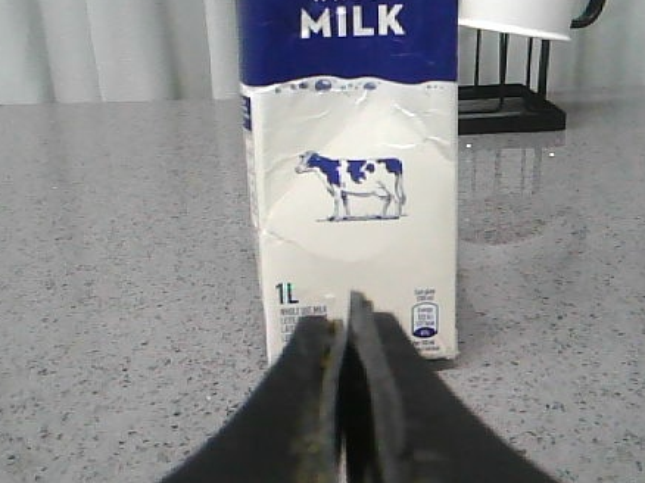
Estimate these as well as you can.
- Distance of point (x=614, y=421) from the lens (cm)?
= 25.8
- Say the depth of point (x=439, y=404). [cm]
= 8.3
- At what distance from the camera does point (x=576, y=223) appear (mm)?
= 424
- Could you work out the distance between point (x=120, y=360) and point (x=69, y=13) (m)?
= 0.537
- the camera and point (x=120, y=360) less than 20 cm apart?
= No
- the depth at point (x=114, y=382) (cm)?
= 29.5
